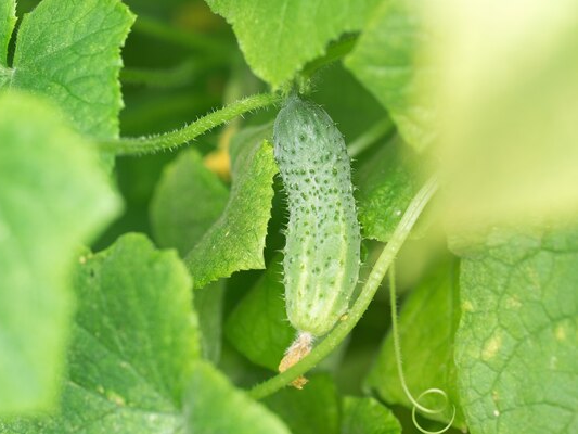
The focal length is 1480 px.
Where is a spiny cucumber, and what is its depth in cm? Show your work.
Position in the image: (316, 217)
Endpoints: (307, 102), (324, 332)
Size in pixels = √((324 - 307)² + (332 - 102)²) = 231 px
Physical size ≈ 9.1 cm
Distance from the camera = focal length · physical size / size in pixels = 1480 · 9.1 / 231 = 58.3 cm
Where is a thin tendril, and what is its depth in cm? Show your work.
Position in the image: (400, 365)
Endpoints: (389, 267), (435, 432)
Size in pixels = √((435 - 389)² + (432 - 267)²) = 171 px
Physical size ≈ 7.0 cm
Distance from the camera = focal length · physical size / size in pixels = 1480 · 7.0 / 171 = 60.6 cm
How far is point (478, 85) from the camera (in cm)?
53.9
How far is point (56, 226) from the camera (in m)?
0.460
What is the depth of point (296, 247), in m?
0.581
